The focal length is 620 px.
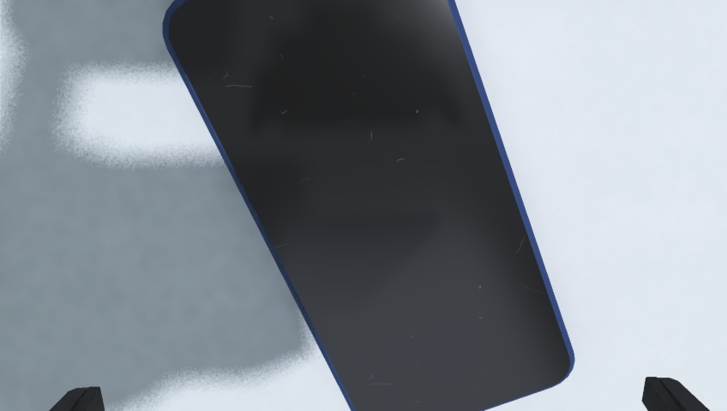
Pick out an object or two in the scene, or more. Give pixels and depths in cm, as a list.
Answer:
- phone (379,193): 17.3 cm

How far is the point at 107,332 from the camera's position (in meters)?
0.196

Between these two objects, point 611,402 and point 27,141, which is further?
point 611,402

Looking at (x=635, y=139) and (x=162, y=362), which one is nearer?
(x=635, y=139)

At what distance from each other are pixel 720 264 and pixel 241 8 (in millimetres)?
160

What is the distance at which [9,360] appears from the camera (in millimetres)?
199

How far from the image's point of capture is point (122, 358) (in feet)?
0.654

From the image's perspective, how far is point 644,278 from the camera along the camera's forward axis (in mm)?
194

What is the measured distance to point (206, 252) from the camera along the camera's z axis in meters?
0.187

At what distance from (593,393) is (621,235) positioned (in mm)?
57

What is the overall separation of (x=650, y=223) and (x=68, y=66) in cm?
17.2

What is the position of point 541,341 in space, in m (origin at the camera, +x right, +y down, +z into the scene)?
(0.054, 0.042, 0.191)

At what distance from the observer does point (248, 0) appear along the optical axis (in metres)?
0.155

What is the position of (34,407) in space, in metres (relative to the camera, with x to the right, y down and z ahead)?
(-0.108, 0.066, 0.205)

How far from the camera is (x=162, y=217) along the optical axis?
183 mm

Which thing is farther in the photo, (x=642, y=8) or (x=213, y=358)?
(x=213, y=358)

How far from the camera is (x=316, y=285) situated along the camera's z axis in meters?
0.183

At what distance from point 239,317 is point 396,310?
1.95 inches
